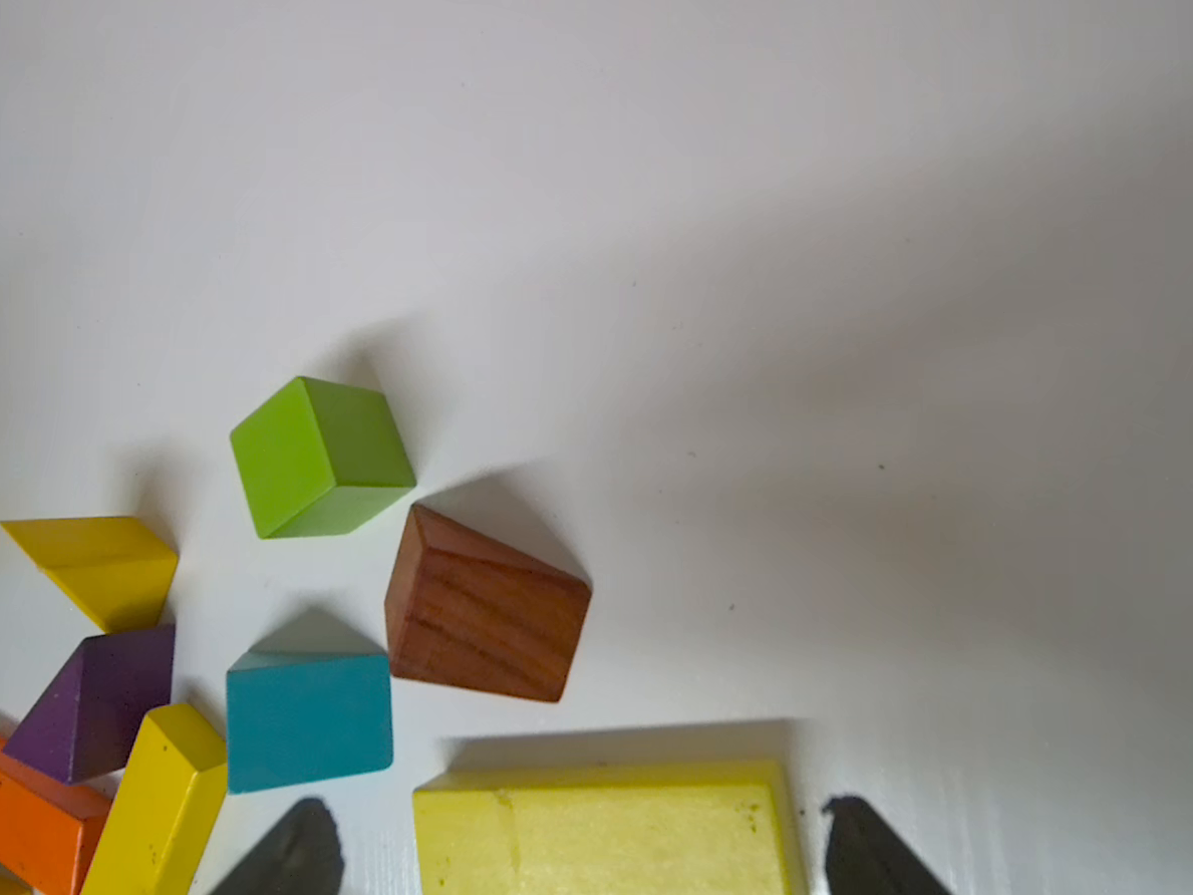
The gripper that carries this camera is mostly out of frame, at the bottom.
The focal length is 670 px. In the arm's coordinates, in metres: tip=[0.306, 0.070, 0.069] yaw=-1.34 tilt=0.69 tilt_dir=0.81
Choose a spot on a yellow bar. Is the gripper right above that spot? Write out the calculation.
Yellow bar: pixel (631, 852)
Where the gripper would land: (688, 726)
Gap right in the image: about -0.009 m
Gap up in the image: about -0.022 m
Image right, in the arm's axes = (cos(yaw), sin(yaw)) = (cos(-1.34), sin(-1.34)) = (0.229, -0.973)
Image up, in the arm's axes = (-sin(yaw), cos(yaw)) = (0.973, 0.229)
Move = gap right * image right + gap up * image up = -0.009 * (0.229, -0.973) + (-0.022) * (0.973, 0.229) = (-0.023, 0.004) m
Target = tip + move = (0.306, 0.070) + (-0.023, 0.004) = (0.283, 0.074) m
Length of the move = sqrt((-0.023)^2 + 0.004^2) = 0.023 m
Lined up (within 0.02 m)? 0.023 >= 0.02, so no
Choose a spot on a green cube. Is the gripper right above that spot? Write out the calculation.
Green cube: pixel (317, 451)
Where the gripper would land: (688, 726)
Gap right in the image: about -0.084 m
Gap up in the image: about 0.059 m
Image right, in the arm's axes = (cos(yaw), sin(yaw)) = (cos(-1.34), sin(-1.34)) = (0.229, -0.973)
Image up, in the arm's axes = (-sin(yaw), cos(yaw)) = (0.973, 0.229)
Move = gap right * image right + gap up * image up = -0.084 * (0.229, -0.973) + 0.059 * (0.973, 0.229) = (0.038, 0.095) m
Target = tip + move = (0.306, 0.070) + (0.038, 0.095) = (0.344, 0.165) m
Length of the move = sqrt(0.038^2 + 0.095^2) = 0.102 m
Lined up (within 0.02 m)? 0.102 >= 0.02, so no
